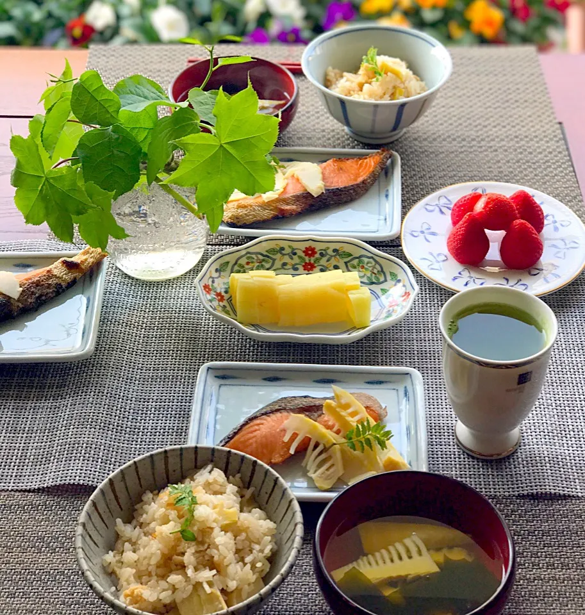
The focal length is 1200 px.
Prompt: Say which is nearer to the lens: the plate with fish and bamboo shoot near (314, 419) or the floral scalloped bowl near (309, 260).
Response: plate with fish and bamboo shoot

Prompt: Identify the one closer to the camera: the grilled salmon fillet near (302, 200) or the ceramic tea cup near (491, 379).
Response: ceramic tea cup

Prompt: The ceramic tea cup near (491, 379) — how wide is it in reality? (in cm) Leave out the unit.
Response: 6.8

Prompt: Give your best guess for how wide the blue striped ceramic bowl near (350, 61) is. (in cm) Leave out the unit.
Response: 13.4

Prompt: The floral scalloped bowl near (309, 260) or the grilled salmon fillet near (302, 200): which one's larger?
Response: floral scalloped bowl

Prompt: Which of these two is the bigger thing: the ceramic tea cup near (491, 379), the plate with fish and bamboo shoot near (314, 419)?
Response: plate with fish and bamboo shoot

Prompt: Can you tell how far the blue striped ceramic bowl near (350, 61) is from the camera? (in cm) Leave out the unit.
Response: 115.1

